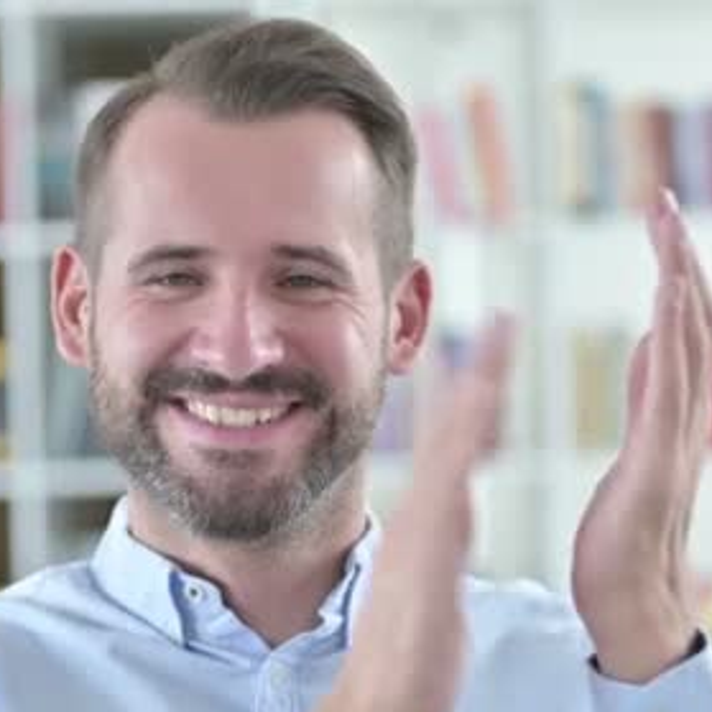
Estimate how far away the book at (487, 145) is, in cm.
477.3
